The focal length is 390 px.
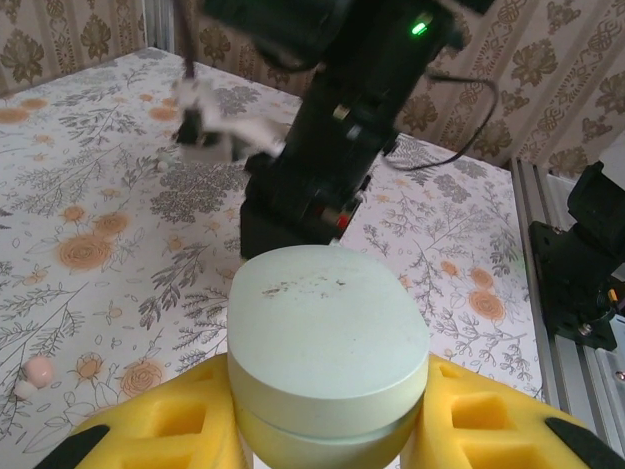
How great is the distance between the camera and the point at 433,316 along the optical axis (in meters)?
0.383

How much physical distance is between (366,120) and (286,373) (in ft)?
0.584

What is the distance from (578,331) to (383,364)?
1.422 feet

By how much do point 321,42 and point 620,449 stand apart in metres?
0.392

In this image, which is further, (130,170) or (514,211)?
(514,211)

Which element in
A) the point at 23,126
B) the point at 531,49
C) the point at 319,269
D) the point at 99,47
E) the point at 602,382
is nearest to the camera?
the point at 319,269

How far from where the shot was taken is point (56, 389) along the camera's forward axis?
0.265 metres

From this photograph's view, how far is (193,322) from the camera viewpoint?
325mm

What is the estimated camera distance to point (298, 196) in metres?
0.215

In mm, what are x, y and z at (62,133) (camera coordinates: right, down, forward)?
(-309, -125, 481)

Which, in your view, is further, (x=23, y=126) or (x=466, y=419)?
(x=23, y=126)

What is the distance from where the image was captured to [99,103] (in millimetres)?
552

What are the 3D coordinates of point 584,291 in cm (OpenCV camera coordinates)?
(31.2, 6.5, 43.8)

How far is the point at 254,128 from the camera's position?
9.55 inches

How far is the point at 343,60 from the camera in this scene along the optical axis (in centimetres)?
20.9

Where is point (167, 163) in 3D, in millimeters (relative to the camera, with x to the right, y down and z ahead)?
(-178, -87, 480)

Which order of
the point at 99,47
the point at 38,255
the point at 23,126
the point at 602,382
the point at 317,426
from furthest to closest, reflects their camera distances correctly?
the point at 99,47 → the point at 23,126 → the point at 602,382 → the point at 38,255 → the point at 317,426

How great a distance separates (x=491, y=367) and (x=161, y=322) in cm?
29.4

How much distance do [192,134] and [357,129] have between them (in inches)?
4.16

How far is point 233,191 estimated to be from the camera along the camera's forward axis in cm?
46.5

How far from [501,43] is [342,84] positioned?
0.541m

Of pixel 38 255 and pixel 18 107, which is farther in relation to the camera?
pixel 18 107

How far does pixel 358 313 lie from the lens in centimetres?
7.5
